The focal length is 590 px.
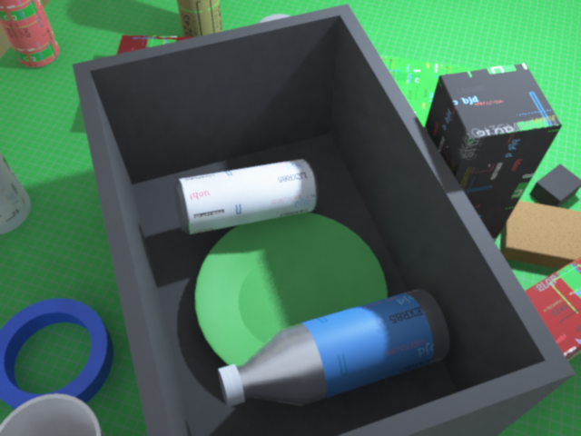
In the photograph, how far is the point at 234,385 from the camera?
45.1 cm

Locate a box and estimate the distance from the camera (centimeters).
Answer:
[492, 135], 43.6 centimeters

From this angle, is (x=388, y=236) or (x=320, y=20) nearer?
(x=320, y=20)

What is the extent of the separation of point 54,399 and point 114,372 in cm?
11.0

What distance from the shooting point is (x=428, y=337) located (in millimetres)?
478

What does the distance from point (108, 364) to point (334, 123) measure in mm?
346

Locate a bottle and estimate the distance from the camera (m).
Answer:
(341, 351), 0.458 m

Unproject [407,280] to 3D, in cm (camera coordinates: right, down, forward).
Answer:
(11.4, 6.1, 57.7)

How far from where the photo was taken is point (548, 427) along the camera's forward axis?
1.695 feet

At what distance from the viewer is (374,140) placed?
1.832ft

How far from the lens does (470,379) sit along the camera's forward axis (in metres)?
0.495

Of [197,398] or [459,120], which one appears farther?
[197,398]

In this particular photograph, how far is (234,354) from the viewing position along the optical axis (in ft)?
1.734

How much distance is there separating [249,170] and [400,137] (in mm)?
152

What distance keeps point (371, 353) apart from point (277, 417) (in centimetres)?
11.4

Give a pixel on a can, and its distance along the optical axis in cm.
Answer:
(245,195), 55.3 cm

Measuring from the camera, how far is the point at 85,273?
0.596m

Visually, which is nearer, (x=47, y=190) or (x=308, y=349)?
(x=308, y=349)

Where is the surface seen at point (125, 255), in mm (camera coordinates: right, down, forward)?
(-115, 26, 413)

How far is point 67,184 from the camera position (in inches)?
25.84
